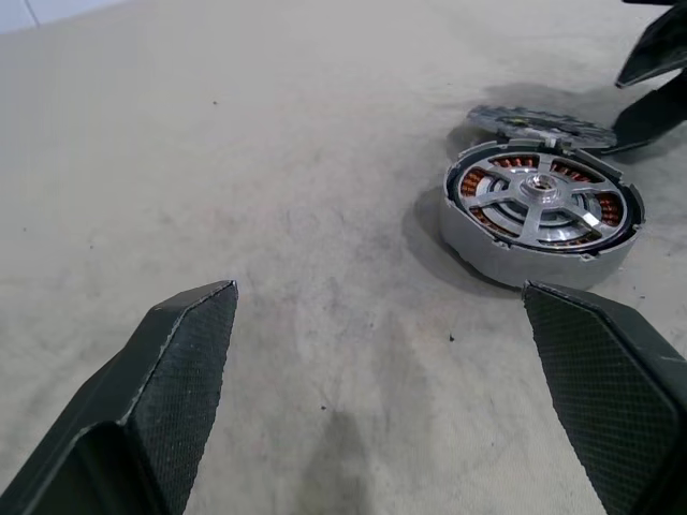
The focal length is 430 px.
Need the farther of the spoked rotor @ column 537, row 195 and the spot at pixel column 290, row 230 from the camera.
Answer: That's the spot at pixel column 290, row 230.
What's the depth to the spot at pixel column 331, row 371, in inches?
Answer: 7 inches.
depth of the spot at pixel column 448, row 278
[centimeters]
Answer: It's about 21 centimeters away.
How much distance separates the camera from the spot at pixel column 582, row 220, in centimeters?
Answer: Around 19 centimeters.
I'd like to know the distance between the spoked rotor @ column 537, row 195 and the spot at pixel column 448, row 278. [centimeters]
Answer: 6 centimeters or so.
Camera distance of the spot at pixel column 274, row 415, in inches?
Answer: 7 inches or so.
